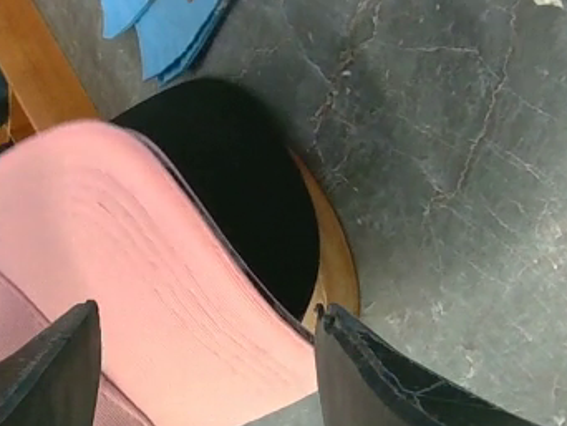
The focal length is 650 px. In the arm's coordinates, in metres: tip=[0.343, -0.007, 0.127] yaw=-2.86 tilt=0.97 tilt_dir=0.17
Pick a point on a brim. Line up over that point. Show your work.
Brim: at (181, 332)
Spot straight below the gripper: (525, 149)
Error right in the picture ≈ -0.046 m
Error up in the picture ≈ -0.069 m
Picture right, in the arm's axes = (cos(yaw), sin(yaw)) = (cos(-2.86), sin(-2.86)) = (-0.961, -0.278)
Picture up, in the arm's axes = (-sin(yaw), cos(yaw)) = (0.278, -0.961)
Move = error right × picture right + error up × picture up = -0.046 × (-0.961, -0.278) + (-0.069) × (0.278, -0.961) = (0.025, 0.079) m
Target = tip + move = (0.343, -0.007) + (0.025, 0.079) = (0.368, 0.072) m
Length of the move = √(0.025² + 0.079²) = 0.083 m
Already lined up (within 0.02 m)? 0.083 ≥ 0.02, so no
